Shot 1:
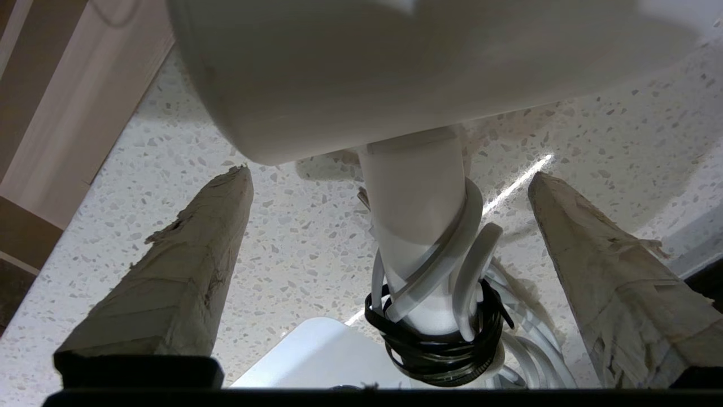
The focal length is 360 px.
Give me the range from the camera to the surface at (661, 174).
198mm
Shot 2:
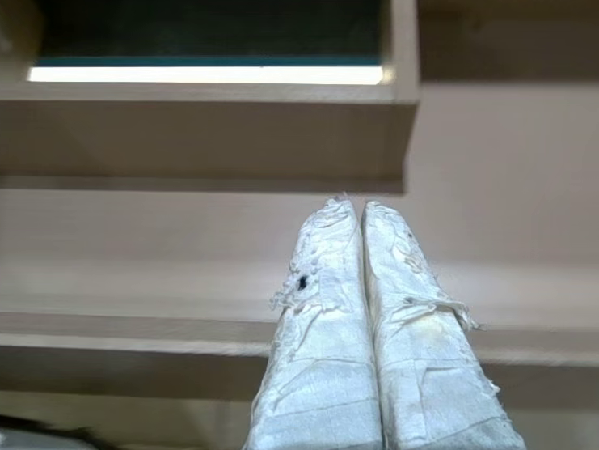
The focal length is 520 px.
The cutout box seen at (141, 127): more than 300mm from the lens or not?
Yes
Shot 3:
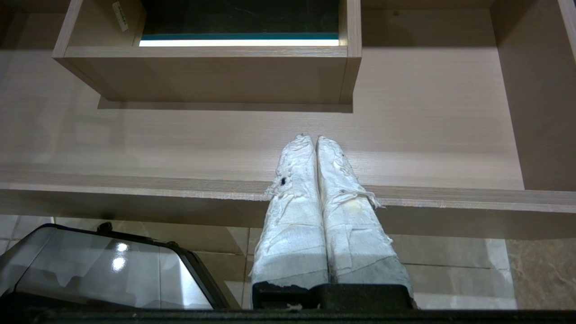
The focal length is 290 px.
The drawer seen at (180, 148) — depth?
471mm
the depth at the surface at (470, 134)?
447mm
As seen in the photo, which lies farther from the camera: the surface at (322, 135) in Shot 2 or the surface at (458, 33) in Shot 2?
The surface at (458, 33) in Shot 2
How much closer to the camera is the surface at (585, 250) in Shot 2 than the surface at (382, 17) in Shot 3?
71mm
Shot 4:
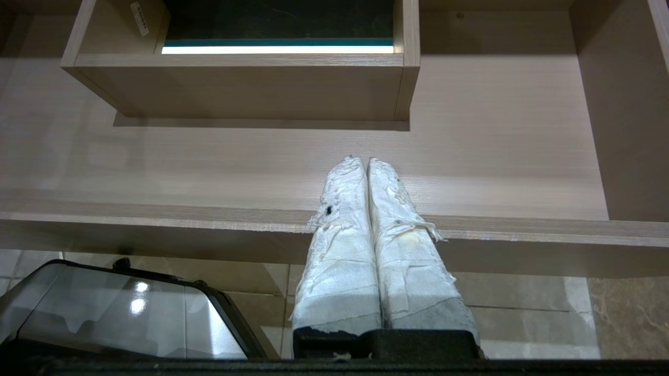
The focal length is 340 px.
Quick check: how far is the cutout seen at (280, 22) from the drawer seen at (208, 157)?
286mm
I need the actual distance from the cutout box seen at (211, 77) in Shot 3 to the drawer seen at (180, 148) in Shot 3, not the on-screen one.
128mm
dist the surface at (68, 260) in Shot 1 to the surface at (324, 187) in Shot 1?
154mm
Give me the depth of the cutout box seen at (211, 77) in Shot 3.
422mm
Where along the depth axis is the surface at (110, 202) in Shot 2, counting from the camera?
501mm
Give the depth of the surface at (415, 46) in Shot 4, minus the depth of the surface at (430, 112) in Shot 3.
-91mm
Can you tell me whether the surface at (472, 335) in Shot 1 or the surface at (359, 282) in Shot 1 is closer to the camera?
The surface at (472, 335) in Shot 1
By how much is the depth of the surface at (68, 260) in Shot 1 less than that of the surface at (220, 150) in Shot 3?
258mm
